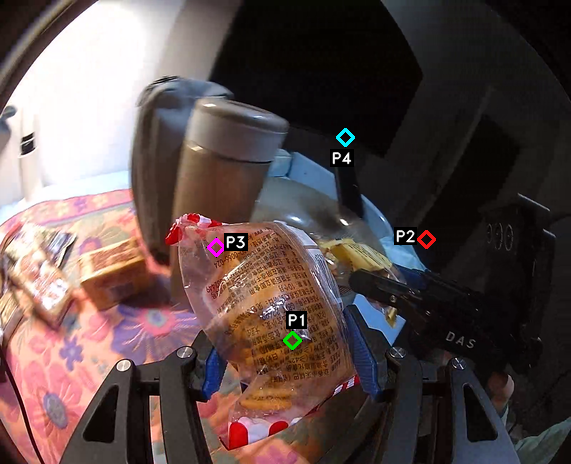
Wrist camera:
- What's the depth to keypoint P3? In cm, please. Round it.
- Keypoint P3 sits about 9 cm away.
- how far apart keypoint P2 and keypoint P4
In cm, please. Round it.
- Close to 140 cm.
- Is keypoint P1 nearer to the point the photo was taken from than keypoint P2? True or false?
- True
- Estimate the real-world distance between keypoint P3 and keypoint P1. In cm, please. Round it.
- Around 5 cm.
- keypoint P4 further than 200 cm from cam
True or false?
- False
